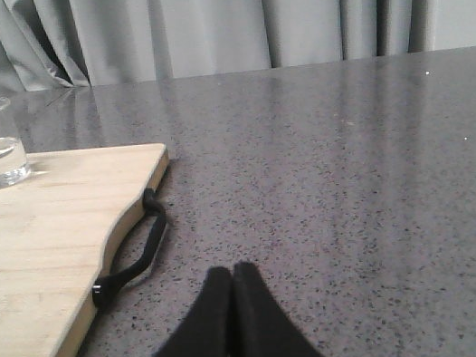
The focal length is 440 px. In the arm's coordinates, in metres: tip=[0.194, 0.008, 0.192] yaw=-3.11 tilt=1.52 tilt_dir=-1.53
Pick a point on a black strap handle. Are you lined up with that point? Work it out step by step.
Black strap handle: at (107, 287)
Going straight down, the gripper lands: below the image
Error right in the image ≈ -0.073 m
Error up in the image ≈ 0.091 m
Image right, in the arm's axes = (cos(yaw), sin(yaw)) = (cos(-3.11), sin(-3.11)) = (-1.000, -0.032)
Image up, in the arm's axes = (-sin(yaw), cos(yaw)) = (0.032, -1.000)
Move = error right × image right + error up × image up = -0.073 × (-1.000, -0.032) + 0.091 × (0.032, -1.000) = (0.076, -0.089) m
Target = tip + move = (0.194, 0.008) + (0.076, -0.089) = (0.270, -0.081) m
Distance to move = √(0.076² + (-0.089)²) = 0.117 m
Lined up (within 0.02 m)? 0.117 ≥ 0.02, so no
